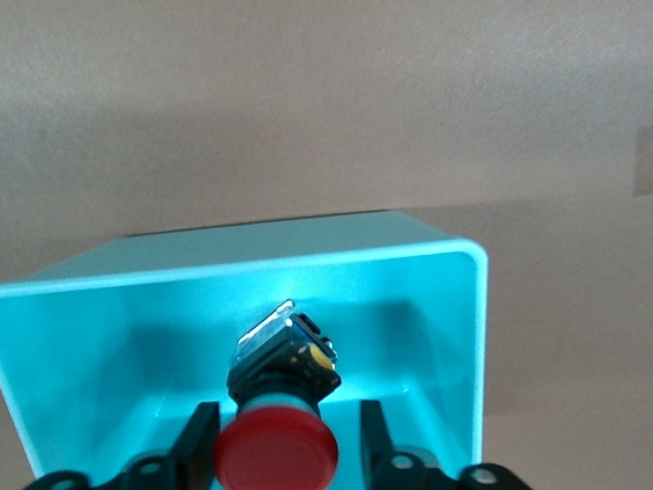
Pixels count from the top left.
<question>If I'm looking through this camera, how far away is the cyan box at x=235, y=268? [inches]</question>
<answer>4.9 inches.</answer>
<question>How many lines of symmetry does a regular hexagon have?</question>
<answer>A regular hexagon has six lines of symmetry.</answer>
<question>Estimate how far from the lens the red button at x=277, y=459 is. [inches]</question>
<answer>5.0 inches.</answer>
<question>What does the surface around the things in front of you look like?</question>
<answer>A plain, brownish-beige surface</answer>
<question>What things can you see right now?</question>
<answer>I can see a push-button switch, an open plastic bin, and my own black gripper fingers.</answer>
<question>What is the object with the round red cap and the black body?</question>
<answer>A push-button switch</answer>
